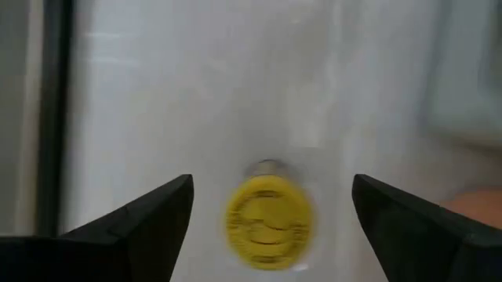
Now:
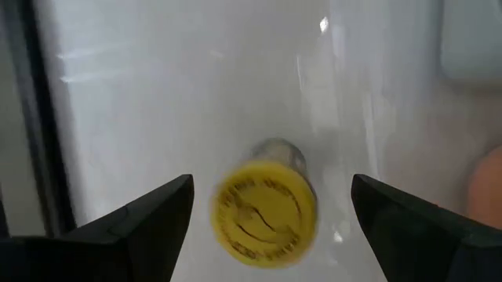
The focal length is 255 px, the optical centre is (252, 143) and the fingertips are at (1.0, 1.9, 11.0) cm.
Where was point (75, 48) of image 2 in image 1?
[105, 30]
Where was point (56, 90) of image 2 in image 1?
[76, 69]
